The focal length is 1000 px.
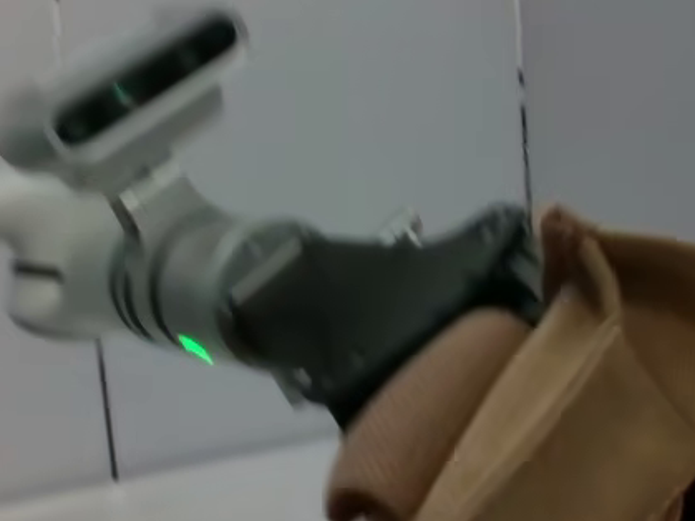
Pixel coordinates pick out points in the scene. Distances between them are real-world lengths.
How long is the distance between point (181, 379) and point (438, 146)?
0.303 meters

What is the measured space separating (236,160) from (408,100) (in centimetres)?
16.2

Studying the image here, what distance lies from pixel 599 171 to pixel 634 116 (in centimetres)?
6.4

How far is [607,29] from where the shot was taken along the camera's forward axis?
792mm

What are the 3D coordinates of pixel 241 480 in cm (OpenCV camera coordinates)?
(-8.7, 18.1, 83.8)

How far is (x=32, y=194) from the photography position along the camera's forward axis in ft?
1.433

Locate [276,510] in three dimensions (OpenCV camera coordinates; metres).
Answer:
(-0.054, 0.191, 0.780)

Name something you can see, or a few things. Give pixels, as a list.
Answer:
- bag [682,389]

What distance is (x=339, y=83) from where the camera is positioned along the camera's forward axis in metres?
0.861

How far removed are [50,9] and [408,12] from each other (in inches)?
11.71

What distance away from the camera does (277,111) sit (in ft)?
2.790

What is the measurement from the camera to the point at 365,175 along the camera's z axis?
881 mm

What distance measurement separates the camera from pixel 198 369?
86.5 cm

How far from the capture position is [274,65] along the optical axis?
84.3 cm

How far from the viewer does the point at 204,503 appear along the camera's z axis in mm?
803
